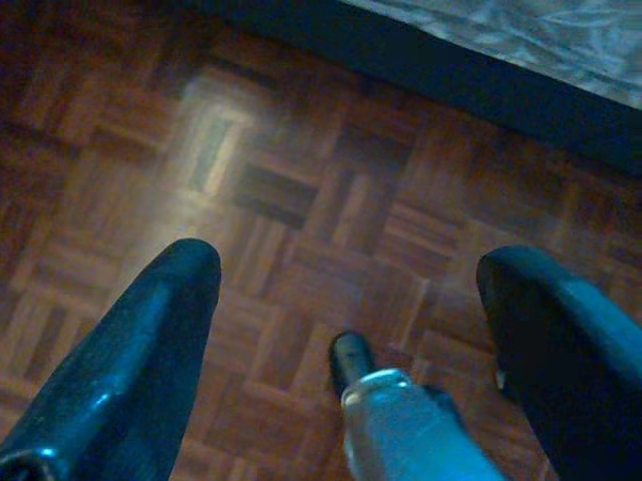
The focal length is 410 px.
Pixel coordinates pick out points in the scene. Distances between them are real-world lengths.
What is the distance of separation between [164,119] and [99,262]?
256mm

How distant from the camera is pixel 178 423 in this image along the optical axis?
72 millimetres

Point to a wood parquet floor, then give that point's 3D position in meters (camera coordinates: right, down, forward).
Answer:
[302,200], at (-0.029, -0.065, 0.670)

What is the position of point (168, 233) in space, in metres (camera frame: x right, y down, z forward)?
(-0.250, -0.010, 0.665)

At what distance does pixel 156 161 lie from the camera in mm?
663

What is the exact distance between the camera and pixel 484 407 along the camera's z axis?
662mm

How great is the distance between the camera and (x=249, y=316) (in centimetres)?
66.7

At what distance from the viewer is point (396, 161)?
0.67 metres

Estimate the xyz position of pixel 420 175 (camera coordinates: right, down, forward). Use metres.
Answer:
(0.169, -0.108, 0.676)

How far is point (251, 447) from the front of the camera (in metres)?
0.66

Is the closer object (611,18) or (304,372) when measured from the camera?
(611,18)

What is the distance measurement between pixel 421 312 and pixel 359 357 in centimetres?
14.1

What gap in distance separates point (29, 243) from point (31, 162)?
13.1 cm

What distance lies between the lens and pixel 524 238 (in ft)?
2.22

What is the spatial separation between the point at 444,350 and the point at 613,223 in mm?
360

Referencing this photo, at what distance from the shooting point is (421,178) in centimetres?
67.5

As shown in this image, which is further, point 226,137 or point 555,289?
point 226,137

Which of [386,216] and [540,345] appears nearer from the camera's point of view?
[540,345]
